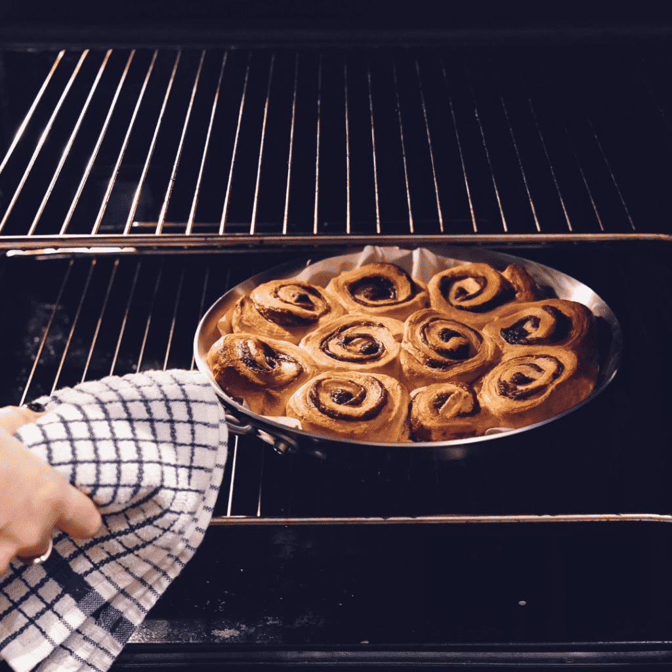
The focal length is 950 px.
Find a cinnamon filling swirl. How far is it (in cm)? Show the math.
Pixel: (348, 398)
Opposite edges: (306, 395), (386, 399)
Apparent span = sqrt((386 - 306)^2 + (399 - 395)^2) = 80 px
Physical span: about 5.3 cm
Distance from the camera = focal length * physical span / apparent span = 950 * 5.3 / 80 = 62.9 cm
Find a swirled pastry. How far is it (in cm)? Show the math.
Pixel: (352, 406)
Opposite edges: (289, 399), (407, 413)
Apparent span = sqrt((407 - 289)^2 + (413 - 399)^2) = 119 px
Physical span: about 7.8 cm
Distance from the camera = focal length * physical span / apparent span = 950 * 7.8 / 119 = 62.3 cm
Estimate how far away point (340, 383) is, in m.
0.64
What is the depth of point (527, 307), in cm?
69.6
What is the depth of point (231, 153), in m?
0.77
